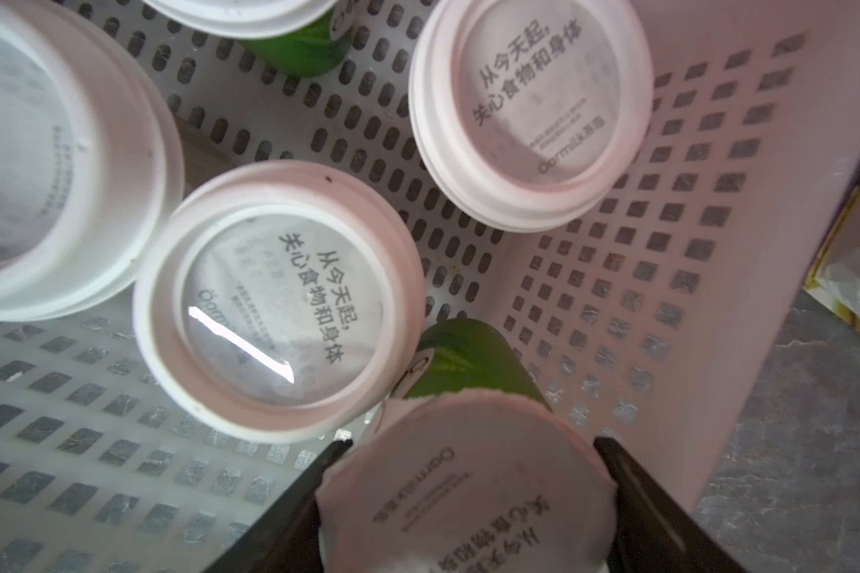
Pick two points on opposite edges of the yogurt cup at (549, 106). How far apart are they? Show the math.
Physical span ~ 6.8 cm
Edge pixels: (410, 106), (650, 106)
Apparent span = 650 - 410 = 240 px
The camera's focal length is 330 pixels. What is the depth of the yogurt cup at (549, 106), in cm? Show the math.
Depth = focal length * physical span / apparent span = 330 * 6.8 / 240 = 9.3 cm
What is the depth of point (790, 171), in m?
0.090
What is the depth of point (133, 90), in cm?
7.9
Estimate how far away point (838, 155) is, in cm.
8.7
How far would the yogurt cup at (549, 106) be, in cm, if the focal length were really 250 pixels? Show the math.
Depth = focal length * physical span / apparent span = 250 * 6.8 / 240 = 7.1 cm
